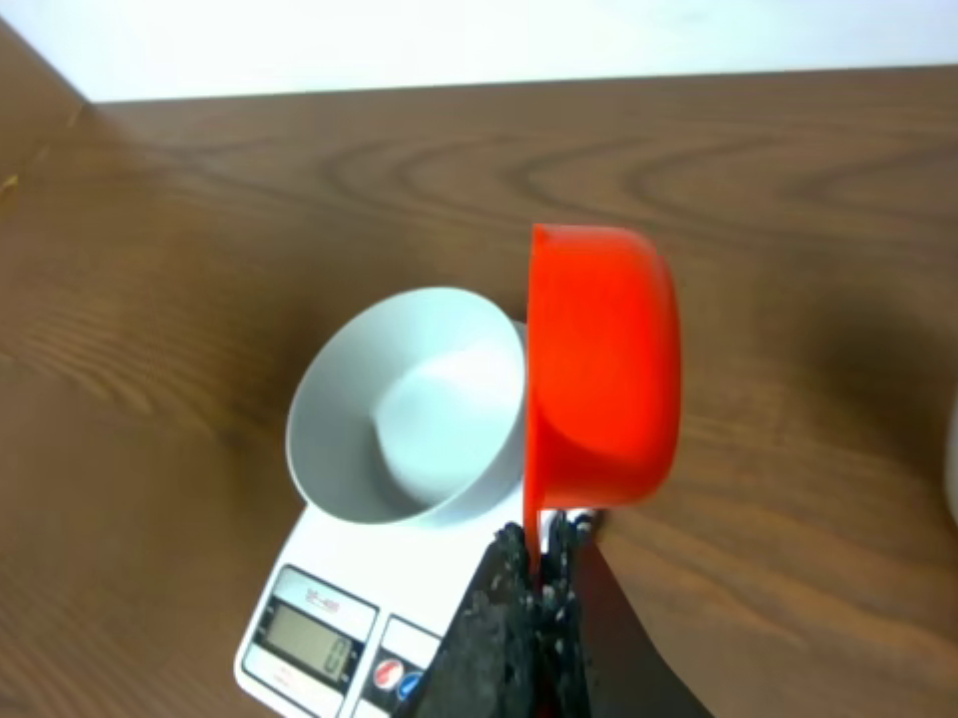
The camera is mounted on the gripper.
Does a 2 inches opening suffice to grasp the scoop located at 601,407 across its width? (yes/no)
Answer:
Yes
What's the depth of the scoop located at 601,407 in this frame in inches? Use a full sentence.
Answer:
The scoop located at 601,407 has a depth from the camera of 3.6 inches.
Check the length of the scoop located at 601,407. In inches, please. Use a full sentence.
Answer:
Lengthwise, the scoop located at 601,407 comes in at around 1.7 inches.
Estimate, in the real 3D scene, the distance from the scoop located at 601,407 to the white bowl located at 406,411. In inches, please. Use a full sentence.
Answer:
Measured point to point, the scoop located at 601,407 and the white bowl located at 406,411 are 10.4 inches apart.
